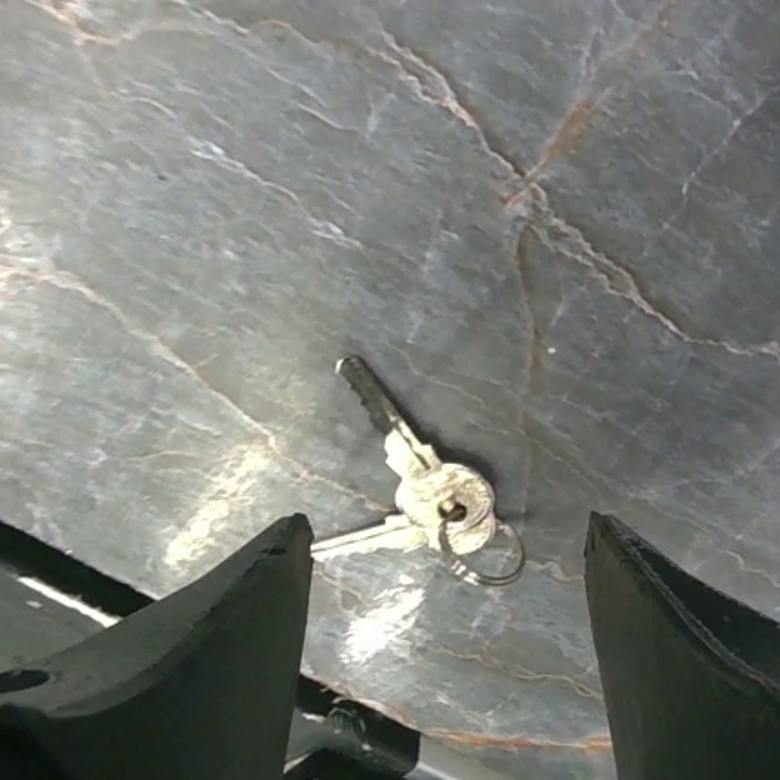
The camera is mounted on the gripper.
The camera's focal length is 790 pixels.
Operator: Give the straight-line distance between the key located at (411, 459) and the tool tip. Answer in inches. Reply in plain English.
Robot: The gap between the jaw tips and the key located at (411, 459) is about 0.6 inches.
